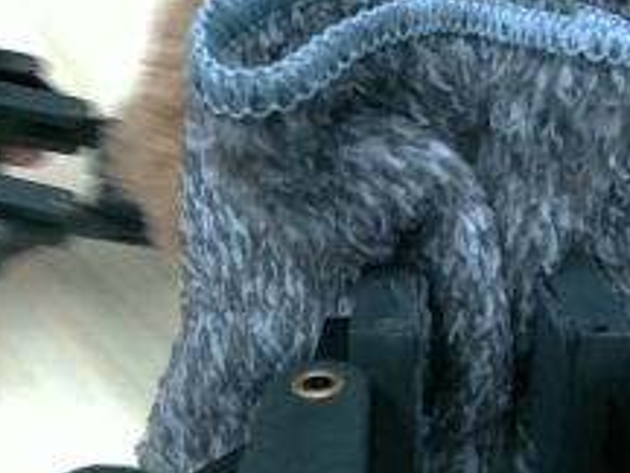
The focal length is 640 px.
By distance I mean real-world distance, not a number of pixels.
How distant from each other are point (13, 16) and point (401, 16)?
326 millimetres

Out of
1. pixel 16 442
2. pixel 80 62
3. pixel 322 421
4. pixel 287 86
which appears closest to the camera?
pixel 322 421

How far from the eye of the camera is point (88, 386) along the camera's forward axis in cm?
24.4

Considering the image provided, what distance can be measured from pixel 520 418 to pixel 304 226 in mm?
41

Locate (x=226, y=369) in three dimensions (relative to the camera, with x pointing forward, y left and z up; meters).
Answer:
(0.097, 0.013, -0.020)

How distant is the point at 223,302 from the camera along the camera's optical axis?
0.10m

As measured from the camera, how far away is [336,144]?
8.9cm

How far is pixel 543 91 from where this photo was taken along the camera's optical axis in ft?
0.28

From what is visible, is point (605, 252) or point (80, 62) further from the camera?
point (80, 62)

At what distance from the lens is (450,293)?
8.6cm

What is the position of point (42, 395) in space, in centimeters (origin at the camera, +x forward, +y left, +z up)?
(24.4, 9.6, -5.7)

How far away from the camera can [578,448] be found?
72 mm

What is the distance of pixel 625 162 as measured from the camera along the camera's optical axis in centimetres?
8.7

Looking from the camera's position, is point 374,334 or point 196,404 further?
point 196,404

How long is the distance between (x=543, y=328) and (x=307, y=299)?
0.03 metres

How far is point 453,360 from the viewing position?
86mm

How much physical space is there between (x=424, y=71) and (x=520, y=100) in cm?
1.4

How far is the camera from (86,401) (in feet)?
0.79

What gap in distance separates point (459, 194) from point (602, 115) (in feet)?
0.08

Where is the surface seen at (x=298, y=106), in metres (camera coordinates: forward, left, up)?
(0.086, 0.002, 0.017)

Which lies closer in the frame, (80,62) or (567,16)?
(567,16)

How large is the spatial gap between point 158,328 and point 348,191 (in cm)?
18.4

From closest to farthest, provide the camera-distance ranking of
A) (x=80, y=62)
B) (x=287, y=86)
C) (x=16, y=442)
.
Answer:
(x=287, y=86)
(x=16, y=442)
(x=80, y=62)
